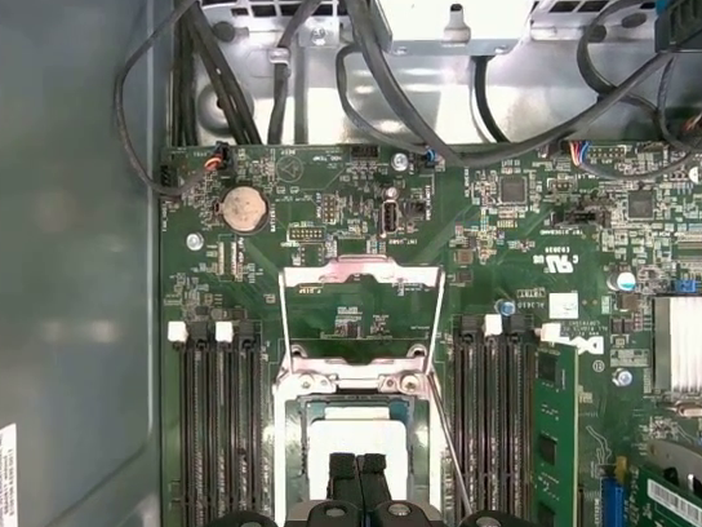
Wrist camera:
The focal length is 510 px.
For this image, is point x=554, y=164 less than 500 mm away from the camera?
yes
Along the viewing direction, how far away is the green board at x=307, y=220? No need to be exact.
235 mm
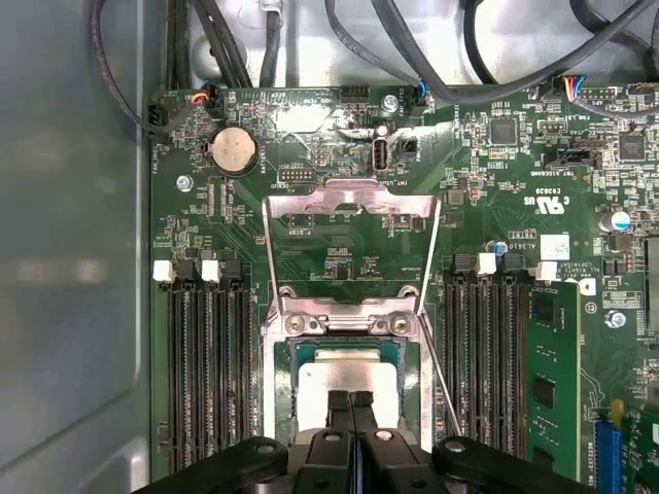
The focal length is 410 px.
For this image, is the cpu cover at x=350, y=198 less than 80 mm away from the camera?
no
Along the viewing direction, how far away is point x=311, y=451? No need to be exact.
104 mm
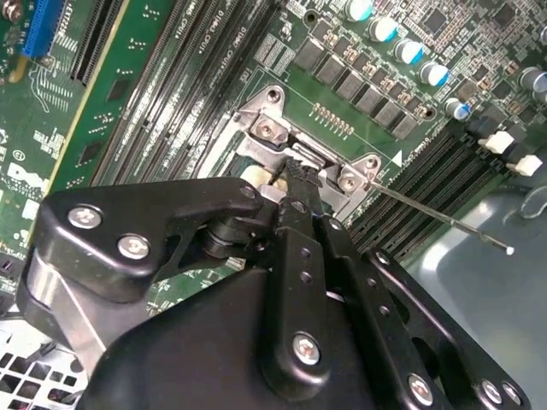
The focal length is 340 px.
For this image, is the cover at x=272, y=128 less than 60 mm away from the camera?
no
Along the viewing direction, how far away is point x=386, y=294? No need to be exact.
93 mm
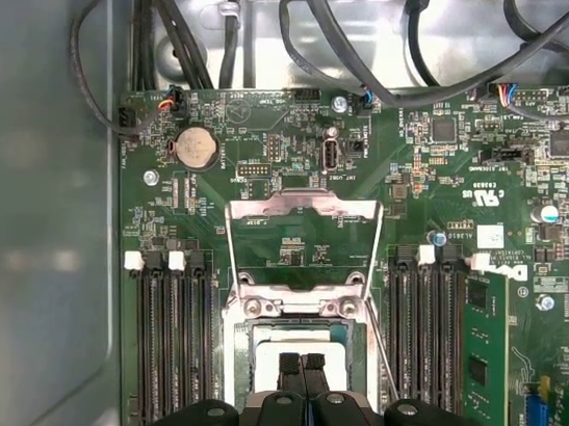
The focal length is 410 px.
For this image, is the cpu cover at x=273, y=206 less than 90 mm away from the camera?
no
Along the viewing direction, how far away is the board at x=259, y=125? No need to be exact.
206 mm
